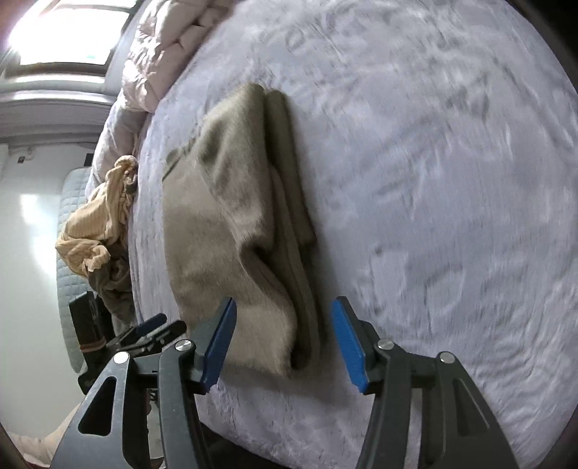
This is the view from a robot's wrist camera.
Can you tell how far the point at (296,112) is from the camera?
About 0.161 meters.

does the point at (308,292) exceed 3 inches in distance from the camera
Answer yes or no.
yes

